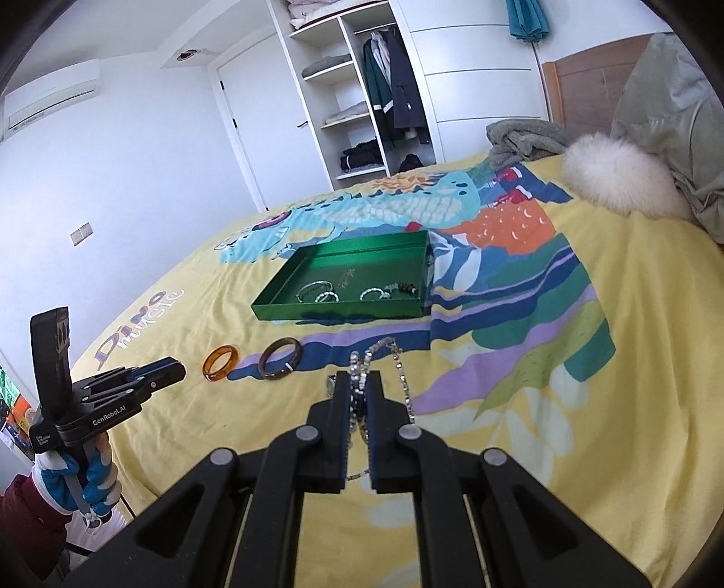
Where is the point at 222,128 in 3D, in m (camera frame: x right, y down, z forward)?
(-1.343, -1.746, 2.098)

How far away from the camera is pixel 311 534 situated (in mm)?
184

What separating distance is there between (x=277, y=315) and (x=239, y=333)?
0.295 feet

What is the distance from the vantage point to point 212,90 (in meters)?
1.87

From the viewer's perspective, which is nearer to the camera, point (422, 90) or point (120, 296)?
point (422, 90)

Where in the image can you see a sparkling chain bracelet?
[401,376]

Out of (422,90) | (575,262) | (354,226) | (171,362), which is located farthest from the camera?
(422,90)

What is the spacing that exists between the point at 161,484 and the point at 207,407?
0.15 m

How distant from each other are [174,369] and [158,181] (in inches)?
85.73

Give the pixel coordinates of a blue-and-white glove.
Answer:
(97, 476)

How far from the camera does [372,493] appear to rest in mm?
206

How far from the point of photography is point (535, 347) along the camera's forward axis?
25.5cm

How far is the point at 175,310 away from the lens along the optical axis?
0.67 meters

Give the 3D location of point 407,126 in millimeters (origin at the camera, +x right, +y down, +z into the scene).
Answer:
(285, -1041, 1365)

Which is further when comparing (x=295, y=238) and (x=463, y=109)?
(x=463, y=109)

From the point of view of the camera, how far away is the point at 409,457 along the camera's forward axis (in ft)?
0.22

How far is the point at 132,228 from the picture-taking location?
56.09 inches

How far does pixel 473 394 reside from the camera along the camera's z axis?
256 mm

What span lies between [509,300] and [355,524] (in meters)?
0.32
